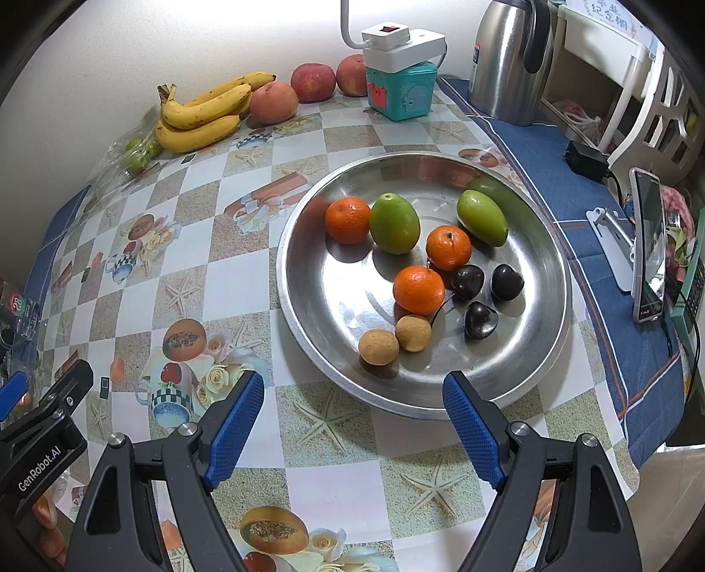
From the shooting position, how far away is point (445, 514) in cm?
13.4

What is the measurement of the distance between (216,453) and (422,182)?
0.851 feet

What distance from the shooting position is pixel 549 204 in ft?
0.758

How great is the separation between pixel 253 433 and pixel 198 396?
0.056m

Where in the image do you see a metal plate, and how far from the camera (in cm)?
[309,304], 19.0 cm

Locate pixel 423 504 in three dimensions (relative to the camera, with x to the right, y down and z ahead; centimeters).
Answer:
(4.8, 13.5, 13.9)

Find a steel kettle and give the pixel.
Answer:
(511, 62)

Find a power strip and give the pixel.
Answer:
(405,51)

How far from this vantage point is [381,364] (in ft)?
0.566

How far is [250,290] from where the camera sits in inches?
8.52

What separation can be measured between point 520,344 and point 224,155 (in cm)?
39.9

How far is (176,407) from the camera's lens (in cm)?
17.9

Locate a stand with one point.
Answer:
[612, 253]

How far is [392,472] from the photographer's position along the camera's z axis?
153 millimetres

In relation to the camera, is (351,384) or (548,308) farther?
(548,308)

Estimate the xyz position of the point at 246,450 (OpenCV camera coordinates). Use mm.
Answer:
(-76, 108, 165)

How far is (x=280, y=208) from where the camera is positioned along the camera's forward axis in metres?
0.248

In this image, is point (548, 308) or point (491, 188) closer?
point (548, 308)

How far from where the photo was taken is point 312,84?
12.03 inches

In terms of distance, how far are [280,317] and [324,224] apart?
8.5 centimetres

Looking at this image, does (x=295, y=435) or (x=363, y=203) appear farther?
(x=363, y=203)
